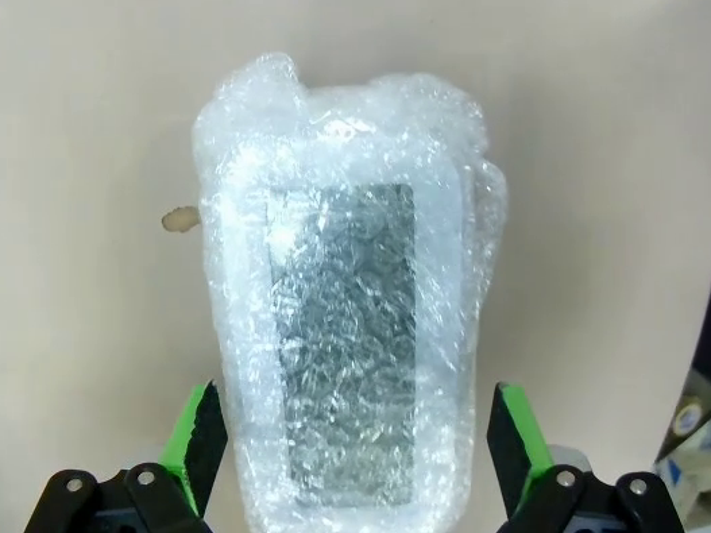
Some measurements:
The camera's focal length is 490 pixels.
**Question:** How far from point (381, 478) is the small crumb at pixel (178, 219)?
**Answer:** About 0.122 m

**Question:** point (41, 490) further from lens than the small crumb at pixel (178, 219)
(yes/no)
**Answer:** Yes

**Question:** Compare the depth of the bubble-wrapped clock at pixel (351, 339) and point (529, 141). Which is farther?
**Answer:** Point (529, 141)

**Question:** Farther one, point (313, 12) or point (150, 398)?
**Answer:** Point (150, 398)

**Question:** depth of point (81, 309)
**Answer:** About 0.191 m

